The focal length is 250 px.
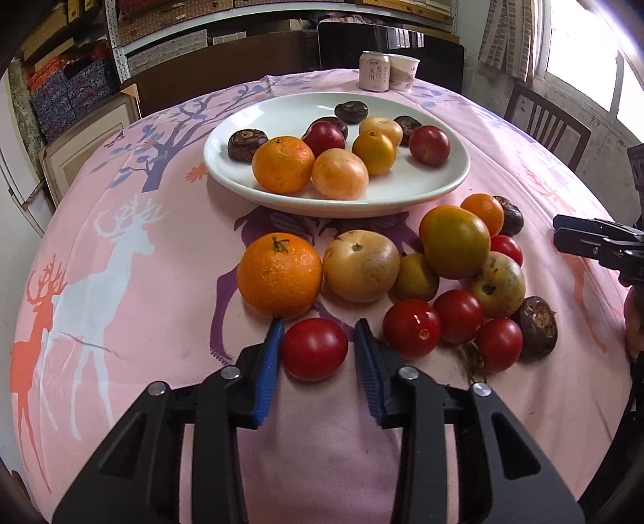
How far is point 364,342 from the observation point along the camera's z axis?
101mm

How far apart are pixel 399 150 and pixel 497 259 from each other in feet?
0.558

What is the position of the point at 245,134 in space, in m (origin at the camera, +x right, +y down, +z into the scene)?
(-0.071, -0.128, 0.210)

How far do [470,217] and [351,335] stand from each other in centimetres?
8.9

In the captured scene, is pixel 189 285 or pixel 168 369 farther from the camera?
pixel 189 285

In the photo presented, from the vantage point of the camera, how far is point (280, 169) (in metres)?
0.161

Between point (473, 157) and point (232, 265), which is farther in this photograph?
point (473, 157)

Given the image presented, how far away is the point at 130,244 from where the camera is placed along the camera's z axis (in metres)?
0.170

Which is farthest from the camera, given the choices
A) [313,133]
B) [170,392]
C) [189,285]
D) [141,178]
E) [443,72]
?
[443,72]

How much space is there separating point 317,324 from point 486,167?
0.277m

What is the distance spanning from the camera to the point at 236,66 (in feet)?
2.667

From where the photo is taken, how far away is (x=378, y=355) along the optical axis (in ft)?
0.292

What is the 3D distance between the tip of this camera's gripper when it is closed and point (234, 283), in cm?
6.0

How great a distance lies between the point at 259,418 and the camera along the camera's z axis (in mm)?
66

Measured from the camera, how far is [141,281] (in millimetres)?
148

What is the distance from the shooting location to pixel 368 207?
5.44 inches

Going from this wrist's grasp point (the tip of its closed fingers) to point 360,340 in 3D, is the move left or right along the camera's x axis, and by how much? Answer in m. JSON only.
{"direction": "right", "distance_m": 0.019}

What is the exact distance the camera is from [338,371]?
0.382 feet

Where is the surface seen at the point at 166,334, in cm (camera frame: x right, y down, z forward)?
(-9.2, 4.2, 12.6)

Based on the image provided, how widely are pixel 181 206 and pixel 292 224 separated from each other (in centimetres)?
11.1

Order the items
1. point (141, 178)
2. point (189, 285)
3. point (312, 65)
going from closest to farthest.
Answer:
point (189, 285), point (141, 178), point (312, 65)

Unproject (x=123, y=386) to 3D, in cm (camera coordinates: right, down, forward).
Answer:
(-11.7, 7.2, 10.1)

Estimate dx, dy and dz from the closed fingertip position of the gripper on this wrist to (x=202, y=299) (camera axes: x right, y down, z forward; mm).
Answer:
(-72, -14, 11)

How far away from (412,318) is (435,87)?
2.054ft

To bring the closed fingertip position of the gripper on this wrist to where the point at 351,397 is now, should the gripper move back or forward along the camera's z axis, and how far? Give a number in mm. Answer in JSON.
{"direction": "back", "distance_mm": 22}

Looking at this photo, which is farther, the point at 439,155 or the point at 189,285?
the point at 439,155

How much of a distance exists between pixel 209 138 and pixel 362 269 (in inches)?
7.72
